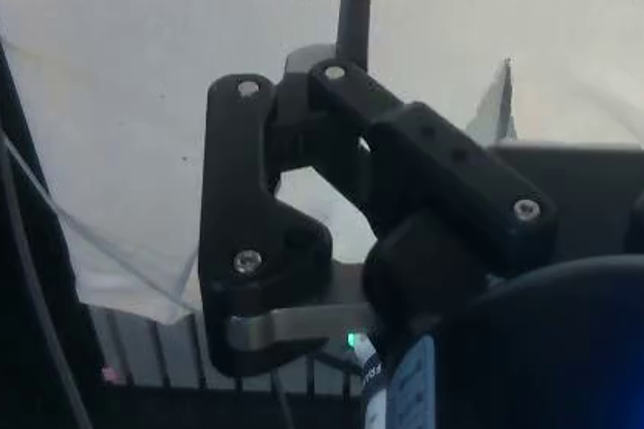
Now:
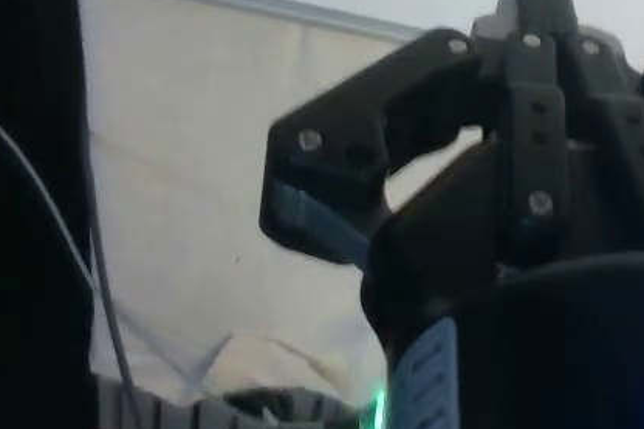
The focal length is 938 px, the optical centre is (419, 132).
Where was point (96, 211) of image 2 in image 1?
[32, 123]
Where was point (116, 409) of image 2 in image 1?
[115, 338]
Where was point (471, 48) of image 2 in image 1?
moved
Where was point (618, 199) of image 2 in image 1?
moved
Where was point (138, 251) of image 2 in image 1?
[86, 163]
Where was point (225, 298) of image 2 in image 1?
[184, 203]
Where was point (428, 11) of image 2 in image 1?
out of view
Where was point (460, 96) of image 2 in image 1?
moved
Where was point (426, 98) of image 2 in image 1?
moved
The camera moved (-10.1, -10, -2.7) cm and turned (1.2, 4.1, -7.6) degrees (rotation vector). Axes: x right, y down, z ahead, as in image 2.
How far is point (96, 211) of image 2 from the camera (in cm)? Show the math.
In image 1: (32, 123)
Lens distortion: small
Without the rotation = (32, 123) rotated by (-1.2, -4.1, 7.6) degrees = (-45, 85)
Shift in x = -45 - 96 = -141 px
Pixels from centre = -45 - 419 = -464 px
Depth = (focal length * move right - pixels from centre * move ahead) / shift = (938 * (-10.1) - (-464) * (-2.7)) / (-141) = (-9473.8 - 1252.8) / (-141) = -10726.6 / (-141) = 76.1 cm
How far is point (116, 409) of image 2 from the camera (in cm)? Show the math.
In image 1: (115, 338)
Lens distortion: small
Without the rotation = (115, 338) rotated by (-1.2, -4.1, 7.6) degrees = (11, 317)
Shift in x = 11 - 116 = -105 px
Pixels from centre = 11 - 419 = -408 px
Depth = (focal length * move right - pixels from centre * move ahead) / shift = (938 * (-10.1) - (-408) * (-2.7)) / (-105) = (-9473.8 - 1101.6) / (-105) = -10575.4 / (-105) = 100.7 cm
